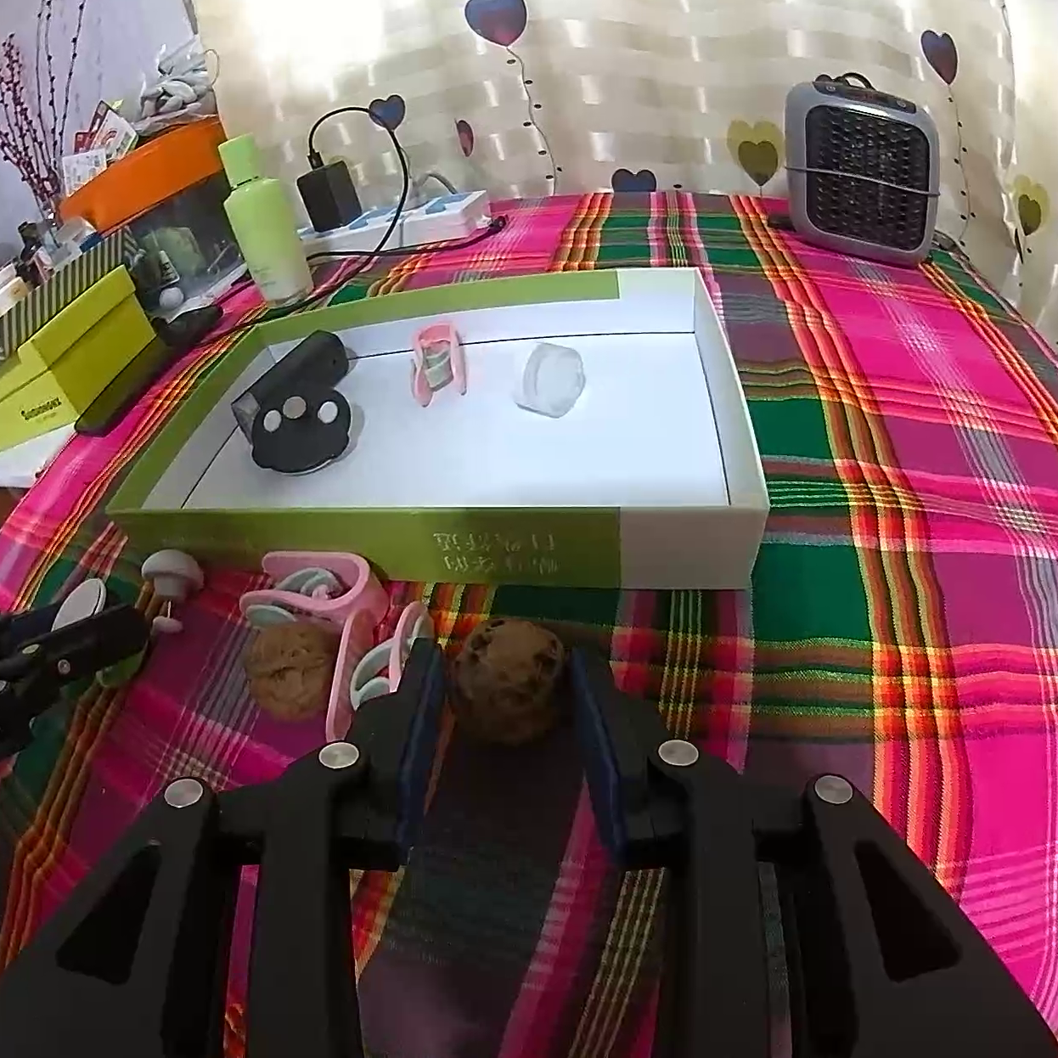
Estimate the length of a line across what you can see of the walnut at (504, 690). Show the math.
True span ≈ 2.9 cm
Endpoints: (499, 743), (513, 617)
Span in the image = sqrt((513 - 499)^2 + (743 - 617)^2) = 127 px
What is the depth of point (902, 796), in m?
0.088
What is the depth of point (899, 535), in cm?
13.6
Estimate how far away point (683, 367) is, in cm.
21.1
